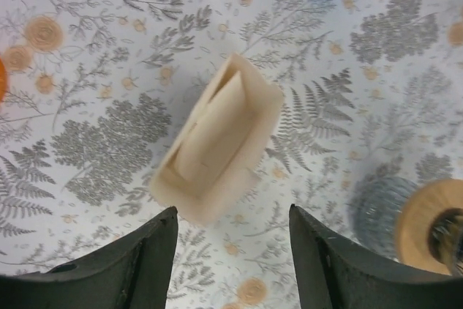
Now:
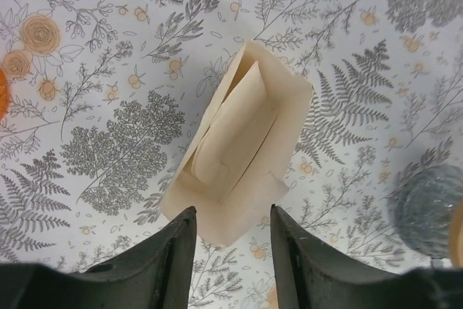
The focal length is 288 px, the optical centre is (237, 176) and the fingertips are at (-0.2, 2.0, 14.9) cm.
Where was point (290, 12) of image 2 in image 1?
[269, 36]
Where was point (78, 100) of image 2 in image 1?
[73, 96]
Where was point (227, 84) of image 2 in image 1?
[212, 88]
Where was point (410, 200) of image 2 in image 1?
[367, 206]
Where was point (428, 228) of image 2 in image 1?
[382, 231]
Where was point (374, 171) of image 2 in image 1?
[336, 179]
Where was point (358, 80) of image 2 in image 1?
[325, 99]
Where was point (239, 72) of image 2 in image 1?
[224, 79]
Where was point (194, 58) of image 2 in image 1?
[183, 68]
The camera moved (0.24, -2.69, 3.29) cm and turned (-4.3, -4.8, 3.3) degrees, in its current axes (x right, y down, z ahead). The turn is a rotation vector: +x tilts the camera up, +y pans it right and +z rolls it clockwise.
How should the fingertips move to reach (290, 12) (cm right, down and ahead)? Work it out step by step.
In image 1: (269, 36)
Lens distortion: small
Corrected for the turn = (269, 36) rotated by (4.3, 4.8, -3.3) degrees = (286, 4)
Shift in y = 4 - 12 = -8 px, too small to triangulate
Estimated depth ≈ 30.9 cm
Right of the camera ≈ 5.8 cm
Down from the camera ≈ -17.9 cm
From the fingertips = (right, down, depth) - fingertips = (5.8, -17.9, 30.9) - (-0.2, 2.0, 14.9) = (6.0, -19.9, 16.0) cm
Between the fingers? no
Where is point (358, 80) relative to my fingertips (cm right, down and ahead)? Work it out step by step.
In image 1: (325, 99)
Lens distortion: small
Corrected for the turn = (325, 99) rotated by (4.3, 4.8, -3.3) degrees = (349, 67)
Shift in y = 67 - 80 = -13 px
Pixels from centre = 67 - 176 = -109 px
Depth = (focal length × move down - pixels from centre × move ahead) / shift = (288 × (-2.69) - (-109) × 3.29) / (-13) = (-774.72 - (-358.61)) / (-13) = -416.11 / (-13) = 32.0 cm
Right of the camera ≈ 13.7 cm
Down from the camera ≈ -10.8 cm
From the fingertips = (right, down, depth) - fingertips = (13.7, -10.8, 32.0) - (-0.2, 2.0, 14.9) = (13.9, -12.8, 17.1) cm
Between the fingers? no
